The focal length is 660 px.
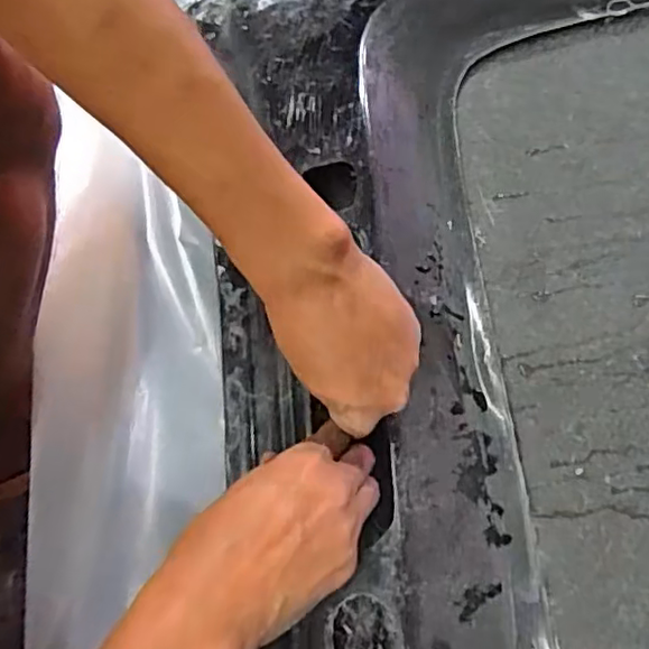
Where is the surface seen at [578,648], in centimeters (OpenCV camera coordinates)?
(15.3, 18.8, 41.3)

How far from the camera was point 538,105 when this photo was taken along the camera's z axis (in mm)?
518

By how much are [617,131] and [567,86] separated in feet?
0.191

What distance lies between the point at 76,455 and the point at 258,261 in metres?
0.353

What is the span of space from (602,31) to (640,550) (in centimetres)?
40.3

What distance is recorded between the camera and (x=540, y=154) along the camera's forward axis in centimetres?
50.6

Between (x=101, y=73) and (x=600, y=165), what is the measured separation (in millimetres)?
378

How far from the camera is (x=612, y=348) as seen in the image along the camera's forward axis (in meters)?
0.455

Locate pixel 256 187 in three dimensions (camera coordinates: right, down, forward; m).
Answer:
(-0.031, -0.067, 0.313)

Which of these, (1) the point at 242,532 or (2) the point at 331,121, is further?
(2) the point at 331,121

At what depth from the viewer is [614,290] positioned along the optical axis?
46.1 cm

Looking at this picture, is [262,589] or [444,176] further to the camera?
[444,176]

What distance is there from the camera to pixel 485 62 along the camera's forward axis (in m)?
0.536

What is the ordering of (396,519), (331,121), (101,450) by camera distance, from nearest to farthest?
(396,519) < (331,121) < (101,450)

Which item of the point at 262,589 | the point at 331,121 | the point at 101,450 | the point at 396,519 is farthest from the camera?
the point at 101,450

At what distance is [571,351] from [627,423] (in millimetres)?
59

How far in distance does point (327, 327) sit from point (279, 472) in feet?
0.255

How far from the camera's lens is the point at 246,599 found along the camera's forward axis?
0.332 metres

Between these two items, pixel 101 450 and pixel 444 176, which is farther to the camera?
pixel 101 450

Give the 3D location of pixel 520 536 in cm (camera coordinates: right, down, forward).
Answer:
(12.6, 13.0, 43.4)

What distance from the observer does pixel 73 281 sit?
602 millimetres

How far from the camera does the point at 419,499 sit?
405mm

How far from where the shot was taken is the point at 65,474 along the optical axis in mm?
605
